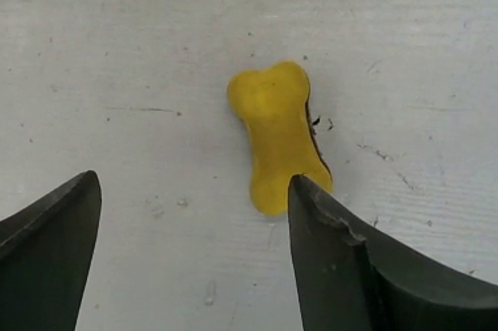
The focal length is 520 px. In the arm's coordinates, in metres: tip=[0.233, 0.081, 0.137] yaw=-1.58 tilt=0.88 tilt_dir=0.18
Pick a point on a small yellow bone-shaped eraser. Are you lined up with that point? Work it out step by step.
Small yellow bone-shaped eraser: pixel (268, 99)
Going straight down, the gripper lands at: (252, 154)
Error right in the picture ≈ 0.009 m
Error up in the picture ≈ 0.027 m
Picture right, in the arm's axes = (cos(yaw), sin(yaw)) = (cos(-1.58), sin(-1.58)) = (-0.009, -1.000)
Picture up, in the arm's axes = (-sin(yaw), cos(yaw)) = (1.000, -0.009)
Move = error right · picture right + error up · picture up = 0.009 · (-0.009, -1.000) + 0.027 · (1.000, -0.009) = (0.027, -0.009) m
Goal = tip + move = (0.233, 0.081) + (0.027, -0.009) = (0.260, 0.072) m
Length of the move = √(0.027² + (-0.009)²) = 0.028 m
Lined up (within 0.02 m)? 0.028 ≥ 0.02, so no
